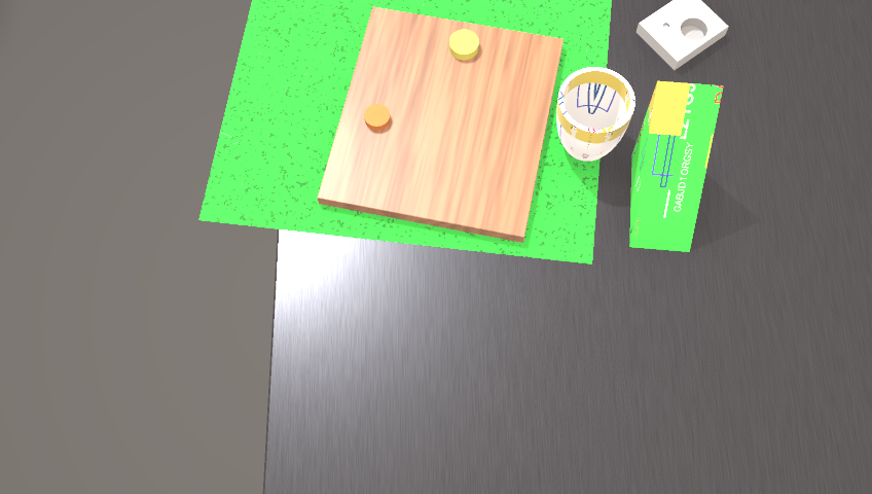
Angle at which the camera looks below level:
67°
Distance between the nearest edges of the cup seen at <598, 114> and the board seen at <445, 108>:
1.2 cm
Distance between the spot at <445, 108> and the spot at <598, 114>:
14.5 cm
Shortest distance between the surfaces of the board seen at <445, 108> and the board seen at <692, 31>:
7.6 cm
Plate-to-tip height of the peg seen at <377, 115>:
0.8 cm
